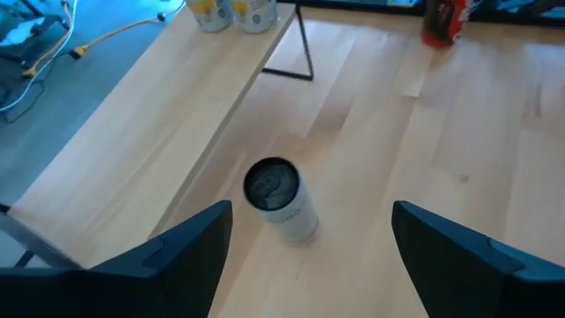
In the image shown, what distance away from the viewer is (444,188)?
37.6cm

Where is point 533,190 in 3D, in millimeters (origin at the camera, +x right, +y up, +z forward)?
(308, -35, 351)

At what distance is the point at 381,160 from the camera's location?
41.5 centimetres

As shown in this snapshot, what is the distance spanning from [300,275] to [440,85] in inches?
14.27

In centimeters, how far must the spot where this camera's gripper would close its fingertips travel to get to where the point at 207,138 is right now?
23.6

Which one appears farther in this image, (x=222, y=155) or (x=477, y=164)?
(x=222, y=155)

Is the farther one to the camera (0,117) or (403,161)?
(0,117)

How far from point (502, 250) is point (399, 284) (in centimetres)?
30.8

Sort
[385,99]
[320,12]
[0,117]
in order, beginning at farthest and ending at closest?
[0,117] > [320,12] > [385,99]

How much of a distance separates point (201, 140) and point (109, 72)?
2223 mm

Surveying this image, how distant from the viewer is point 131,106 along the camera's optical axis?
1.223 ft

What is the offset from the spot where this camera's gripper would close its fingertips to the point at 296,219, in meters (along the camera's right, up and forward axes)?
(0.001, -0.037, 0.170)

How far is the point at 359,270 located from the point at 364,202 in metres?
0.089

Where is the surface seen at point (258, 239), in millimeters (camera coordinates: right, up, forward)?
(-38, -109, 400)

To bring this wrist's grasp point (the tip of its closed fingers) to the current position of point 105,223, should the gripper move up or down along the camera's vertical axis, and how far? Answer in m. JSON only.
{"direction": "down", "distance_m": 0.044}

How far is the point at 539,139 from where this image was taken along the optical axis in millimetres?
378

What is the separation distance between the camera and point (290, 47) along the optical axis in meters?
0.575

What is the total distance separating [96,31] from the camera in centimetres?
241.3

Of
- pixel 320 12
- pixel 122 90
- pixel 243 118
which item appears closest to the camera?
pixel 122 90

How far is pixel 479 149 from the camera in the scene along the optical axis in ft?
1.280

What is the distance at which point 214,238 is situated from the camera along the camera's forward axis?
8.7 centimetres

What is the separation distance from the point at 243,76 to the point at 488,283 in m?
0.334

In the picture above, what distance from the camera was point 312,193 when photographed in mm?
415

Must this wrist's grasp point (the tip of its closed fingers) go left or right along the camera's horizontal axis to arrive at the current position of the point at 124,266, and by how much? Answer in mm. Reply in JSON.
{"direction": "left", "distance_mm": 44}

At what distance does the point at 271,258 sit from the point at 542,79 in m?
0.473

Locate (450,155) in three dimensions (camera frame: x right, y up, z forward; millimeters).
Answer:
(230, 9, 395)
